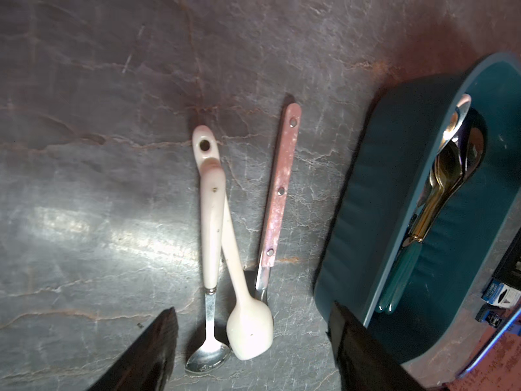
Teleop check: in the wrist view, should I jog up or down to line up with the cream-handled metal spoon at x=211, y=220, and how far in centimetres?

1.1 centimetres up

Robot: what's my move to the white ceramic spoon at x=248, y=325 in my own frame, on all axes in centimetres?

0.4 centimetres left, then 6.9 centimetres down, then 4.4 centimetres forward

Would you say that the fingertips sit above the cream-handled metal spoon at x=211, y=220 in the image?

No

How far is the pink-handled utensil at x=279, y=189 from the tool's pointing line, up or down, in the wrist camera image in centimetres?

1.9 centimetres up

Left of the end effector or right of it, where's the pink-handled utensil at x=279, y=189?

Right

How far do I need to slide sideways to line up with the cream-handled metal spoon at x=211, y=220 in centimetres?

2.7 centimetres left

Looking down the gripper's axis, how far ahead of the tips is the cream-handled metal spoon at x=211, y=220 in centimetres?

5.6 centimetres

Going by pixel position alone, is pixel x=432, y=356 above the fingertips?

No

